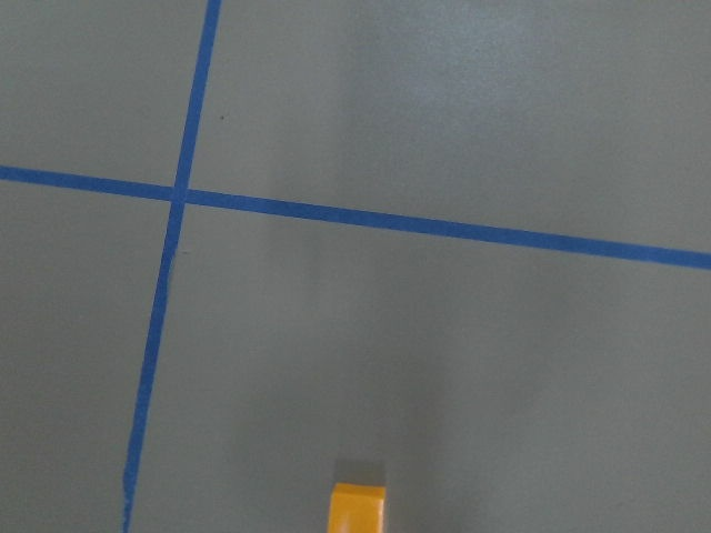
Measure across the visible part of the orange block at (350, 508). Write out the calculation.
True size ≈ 3.1 cm
Opposite edges: (330, 507), (383, 511)
Size in the image = sqrt((383 - 330)^2 + (511 - 507)^2) = 53 px
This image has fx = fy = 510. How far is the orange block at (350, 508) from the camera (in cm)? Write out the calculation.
Depth = focal length * true size / size in the image = 510 * 3.1 / 53 = 29.8 cm
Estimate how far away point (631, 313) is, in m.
0.314
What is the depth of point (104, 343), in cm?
34.6
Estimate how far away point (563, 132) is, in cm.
32.7
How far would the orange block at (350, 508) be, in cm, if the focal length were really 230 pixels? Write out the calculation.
Depth = focal length * true size / size in the image = 230 * 3.1 / 53 = 13.5 cm
